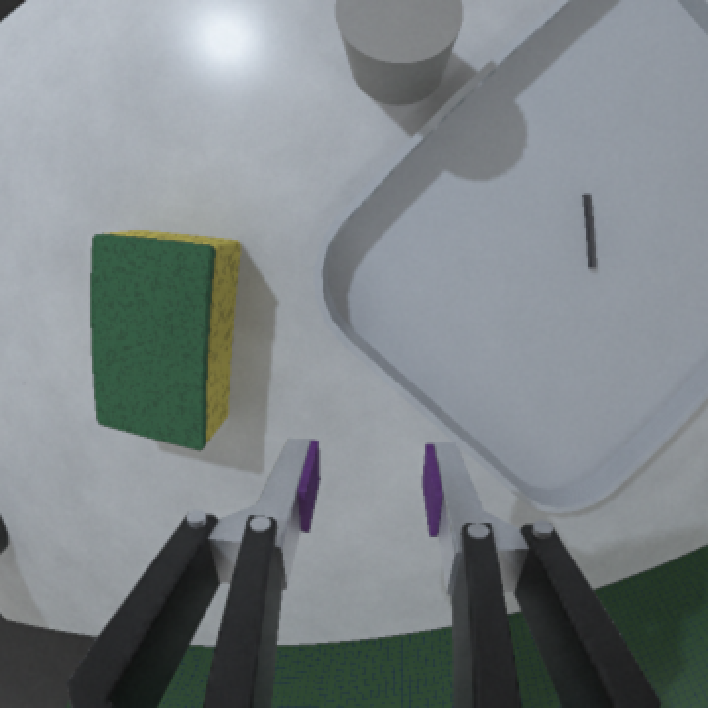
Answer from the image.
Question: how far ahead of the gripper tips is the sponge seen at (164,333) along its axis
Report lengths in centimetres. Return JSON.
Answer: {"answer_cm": 5.7}

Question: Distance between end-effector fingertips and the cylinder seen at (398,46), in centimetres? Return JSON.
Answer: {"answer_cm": 13.7}

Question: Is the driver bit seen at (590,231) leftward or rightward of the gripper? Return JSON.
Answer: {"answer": "right"}

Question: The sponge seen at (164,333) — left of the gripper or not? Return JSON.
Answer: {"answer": true}

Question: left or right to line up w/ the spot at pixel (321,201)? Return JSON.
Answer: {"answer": "left"}

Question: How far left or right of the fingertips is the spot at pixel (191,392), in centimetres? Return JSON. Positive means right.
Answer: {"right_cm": -8.2}

